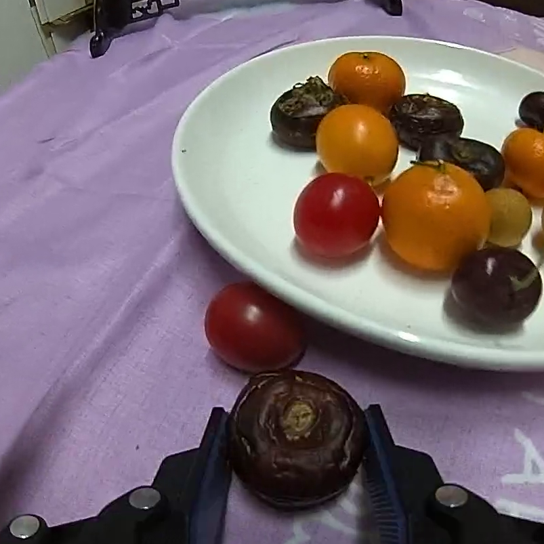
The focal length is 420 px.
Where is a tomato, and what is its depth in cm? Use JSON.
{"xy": [251, 326], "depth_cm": 12.4}
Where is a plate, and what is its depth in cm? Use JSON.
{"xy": [236, 196], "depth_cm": 17.4}
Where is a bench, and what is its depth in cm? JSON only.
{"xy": [33, 209], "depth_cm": 20.1}
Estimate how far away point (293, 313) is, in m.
0.128
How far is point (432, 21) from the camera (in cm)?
38.1
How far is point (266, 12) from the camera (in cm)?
42.9
